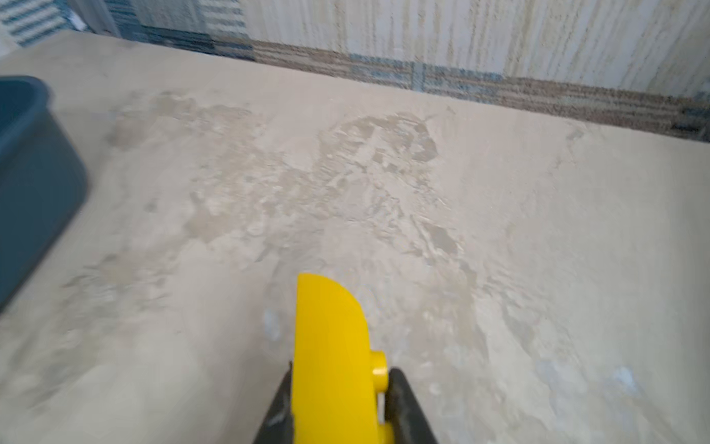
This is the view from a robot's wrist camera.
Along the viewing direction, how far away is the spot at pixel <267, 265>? about 18.8 cm
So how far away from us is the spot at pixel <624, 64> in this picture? about 26.6 cm
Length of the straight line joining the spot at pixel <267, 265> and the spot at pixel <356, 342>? about 11.1 cm
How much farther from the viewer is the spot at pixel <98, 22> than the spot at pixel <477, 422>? about 33.0 cm
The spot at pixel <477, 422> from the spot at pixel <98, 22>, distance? about 64.5 cm
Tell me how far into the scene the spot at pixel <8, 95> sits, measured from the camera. about 20.7 cm
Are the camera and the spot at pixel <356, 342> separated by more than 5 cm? yes
